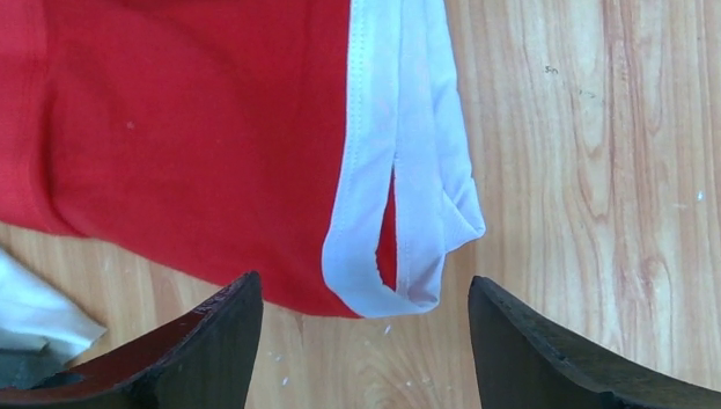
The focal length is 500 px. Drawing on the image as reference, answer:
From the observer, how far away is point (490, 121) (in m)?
0.196

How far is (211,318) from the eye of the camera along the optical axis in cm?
10.4

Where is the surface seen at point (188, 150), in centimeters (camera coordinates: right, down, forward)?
(-7.1, -2.2, 20.8)

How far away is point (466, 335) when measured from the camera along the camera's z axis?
0.664 feet

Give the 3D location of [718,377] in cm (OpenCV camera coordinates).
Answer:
(13.4, 6.4, 18.0)

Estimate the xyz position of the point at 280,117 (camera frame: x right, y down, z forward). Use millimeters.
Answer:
(-31, -34, 199)

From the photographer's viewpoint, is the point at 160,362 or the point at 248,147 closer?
the point at 160,362

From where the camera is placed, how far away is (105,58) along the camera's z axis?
0.705ft

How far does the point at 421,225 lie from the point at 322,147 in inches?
1.91

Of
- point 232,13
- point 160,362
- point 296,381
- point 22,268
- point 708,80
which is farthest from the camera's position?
point 22,268

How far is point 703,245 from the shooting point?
0.587 feet

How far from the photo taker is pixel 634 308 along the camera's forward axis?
0.186 metres

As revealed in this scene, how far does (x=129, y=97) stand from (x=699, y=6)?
0.726 ft

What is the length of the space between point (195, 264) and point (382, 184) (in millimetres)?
86

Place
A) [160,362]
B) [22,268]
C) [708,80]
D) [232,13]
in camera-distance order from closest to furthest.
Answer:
1. [160,362]
2. [708,80]
3. [232,13]
4. [22,268]

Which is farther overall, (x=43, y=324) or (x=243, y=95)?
(x=43, y=324)

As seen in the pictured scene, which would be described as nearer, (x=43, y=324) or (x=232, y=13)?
(x=232, y=13)

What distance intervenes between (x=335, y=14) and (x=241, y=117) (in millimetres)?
54

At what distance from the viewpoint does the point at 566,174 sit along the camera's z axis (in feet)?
0.623

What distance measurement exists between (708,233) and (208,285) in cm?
20.6

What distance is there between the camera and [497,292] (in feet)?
0.411

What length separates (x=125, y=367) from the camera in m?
0.079

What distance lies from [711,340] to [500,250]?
83 millimetres
